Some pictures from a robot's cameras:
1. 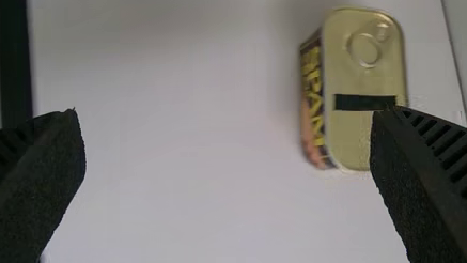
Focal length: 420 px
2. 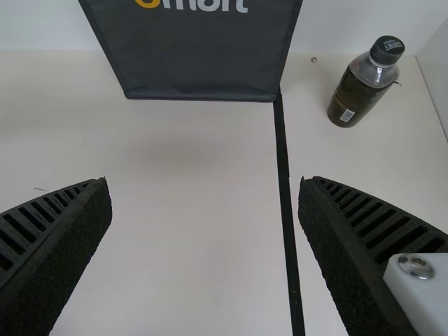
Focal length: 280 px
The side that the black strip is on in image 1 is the right.
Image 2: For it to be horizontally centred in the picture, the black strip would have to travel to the left.
